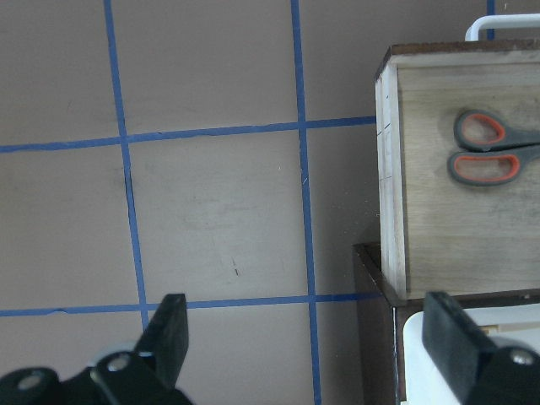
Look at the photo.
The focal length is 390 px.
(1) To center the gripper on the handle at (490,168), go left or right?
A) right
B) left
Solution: A)
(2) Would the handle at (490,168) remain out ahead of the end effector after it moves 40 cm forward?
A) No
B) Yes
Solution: A)
